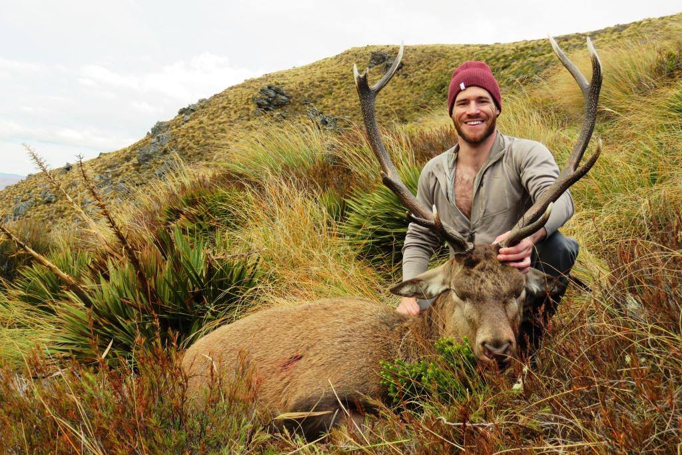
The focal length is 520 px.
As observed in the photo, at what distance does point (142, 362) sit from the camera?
9.71 ft

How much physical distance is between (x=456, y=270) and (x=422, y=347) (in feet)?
1.86

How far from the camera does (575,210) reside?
6453mm

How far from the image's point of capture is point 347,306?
13.5 feet

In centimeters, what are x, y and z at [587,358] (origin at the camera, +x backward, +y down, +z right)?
(-259, 65, 123)

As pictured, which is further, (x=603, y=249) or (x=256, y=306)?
(x=256, y=306)

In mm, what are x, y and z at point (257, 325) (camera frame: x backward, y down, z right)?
(-4156, 787, -672)

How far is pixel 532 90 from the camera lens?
15531 mm

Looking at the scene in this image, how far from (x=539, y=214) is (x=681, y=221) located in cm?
116

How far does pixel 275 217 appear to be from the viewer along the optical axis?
752 cm

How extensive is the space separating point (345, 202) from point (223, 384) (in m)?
4.71

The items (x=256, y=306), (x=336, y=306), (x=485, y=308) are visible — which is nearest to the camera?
(x=485, y=308)

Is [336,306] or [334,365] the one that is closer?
[334,365]

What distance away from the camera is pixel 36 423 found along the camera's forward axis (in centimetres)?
275

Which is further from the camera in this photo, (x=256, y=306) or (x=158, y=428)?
(x=256, y=306)

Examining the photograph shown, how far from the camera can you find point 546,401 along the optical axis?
8.10ft

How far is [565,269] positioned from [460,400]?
158 centimetres

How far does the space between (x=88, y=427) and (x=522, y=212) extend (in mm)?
3283

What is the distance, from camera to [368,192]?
7414 mm

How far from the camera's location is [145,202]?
35.0ft

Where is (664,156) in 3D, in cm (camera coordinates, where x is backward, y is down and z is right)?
(-606, -83, 379)

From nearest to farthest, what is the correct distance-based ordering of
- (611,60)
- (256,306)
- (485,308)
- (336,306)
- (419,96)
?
(485,308), (336,306), (256,306), (611,60), (419,96)

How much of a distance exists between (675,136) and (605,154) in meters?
0.81
